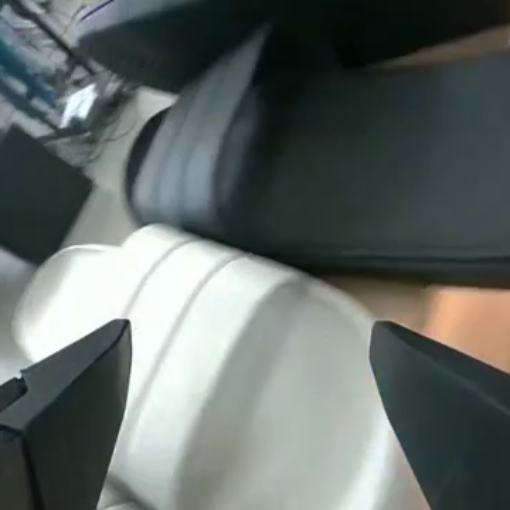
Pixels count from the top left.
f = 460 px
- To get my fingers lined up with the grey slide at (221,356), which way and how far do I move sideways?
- left by 0.7 centimetres
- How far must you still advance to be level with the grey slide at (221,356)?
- 2.9 centimetres
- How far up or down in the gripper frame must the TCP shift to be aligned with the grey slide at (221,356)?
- down by 2.3 centimetres
